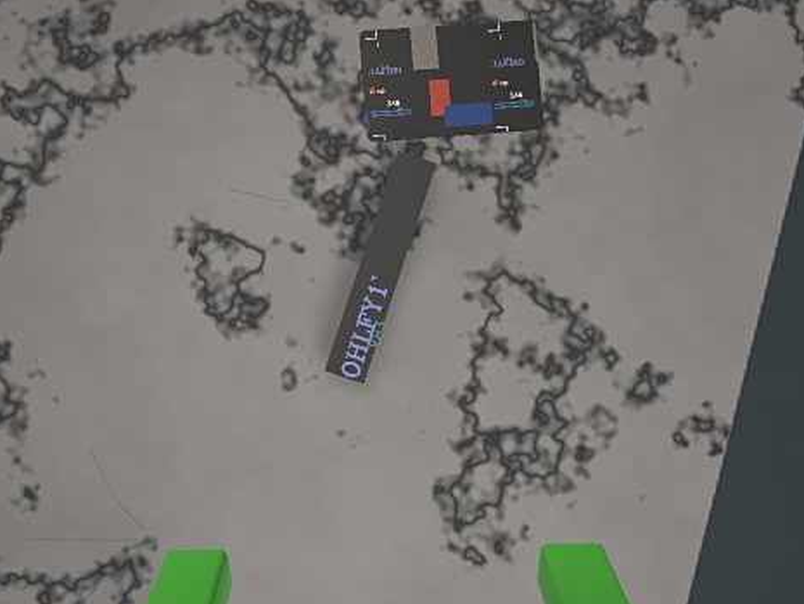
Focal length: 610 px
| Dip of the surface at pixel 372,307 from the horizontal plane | 0° |
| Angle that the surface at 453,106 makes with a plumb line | 90° |
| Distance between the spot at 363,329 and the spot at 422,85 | 122 mm |
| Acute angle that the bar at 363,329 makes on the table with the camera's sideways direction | 72° |
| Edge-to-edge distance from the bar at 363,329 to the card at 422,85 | 8 mm |
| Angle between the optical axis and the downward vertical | 6° |
